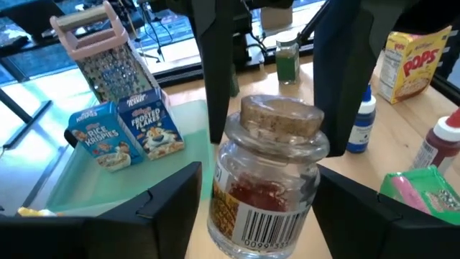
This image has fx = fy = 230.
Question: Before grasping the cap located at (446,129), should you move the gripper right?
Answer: Yep.

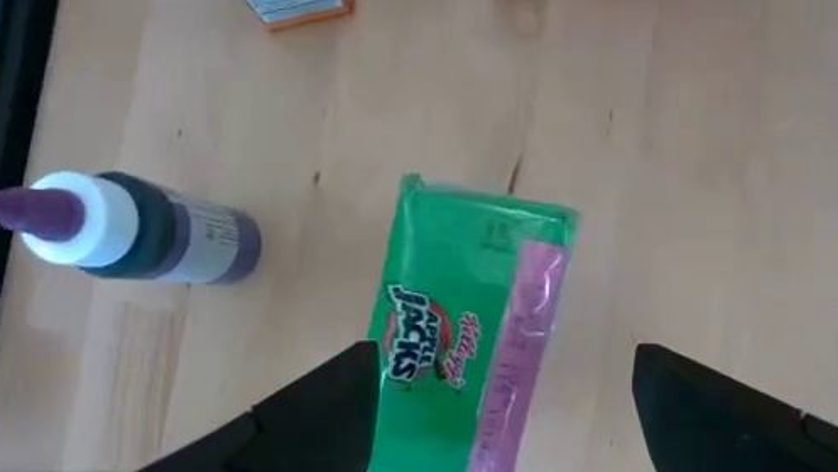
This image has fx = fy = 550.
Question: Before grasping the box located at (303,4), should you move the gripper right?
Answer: Nope.

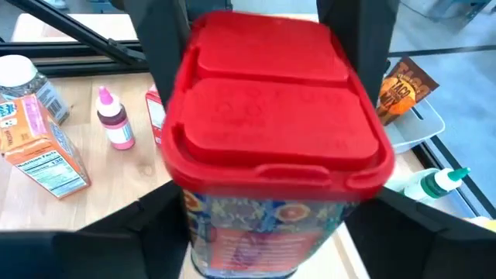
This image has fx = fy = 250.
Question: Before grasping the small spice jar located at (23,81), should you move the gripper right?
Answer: Nope.

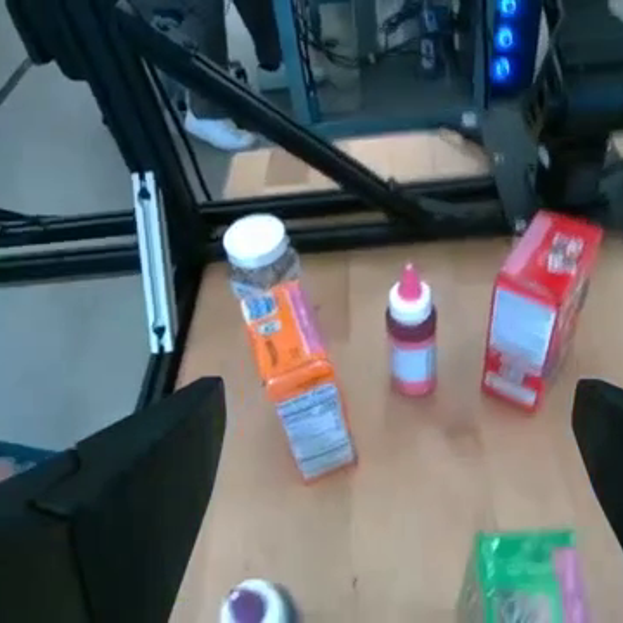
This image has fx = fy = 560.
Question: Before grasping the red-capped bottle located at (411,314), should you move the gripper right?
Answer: Yep.

